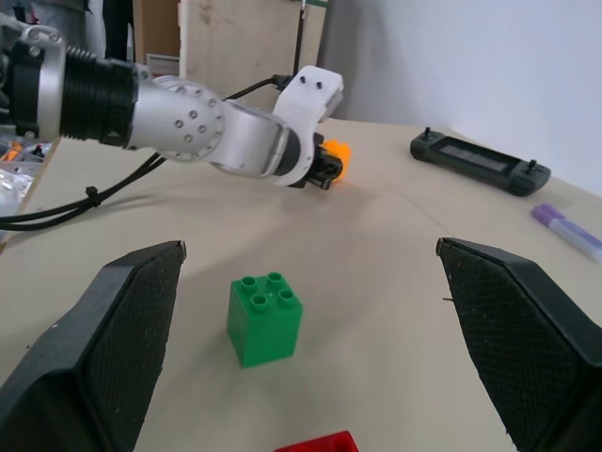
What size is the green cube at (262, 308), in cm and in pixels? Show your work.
Real size: about 4.9 cm
Edge pixels: (254, 277), (275, 359)
Size in the image = sqrt((275 - 254)^2 + (359 - 277)^2) = 85 px
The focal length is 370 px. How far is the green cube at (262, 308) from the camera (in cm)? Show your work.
Depth = focal length * real size / size in the image = 370 * 4.9 / 85 = 21.3 cm
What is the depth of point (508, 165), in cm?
60.2
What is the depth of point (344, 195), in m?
0.442
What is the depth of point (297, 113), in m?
0.348
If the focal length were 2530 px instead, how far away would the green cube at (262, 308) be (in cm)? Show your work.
Depth = focal length * real size / size in the image = 2530 * 4.9 / 85 = 145.8 cm
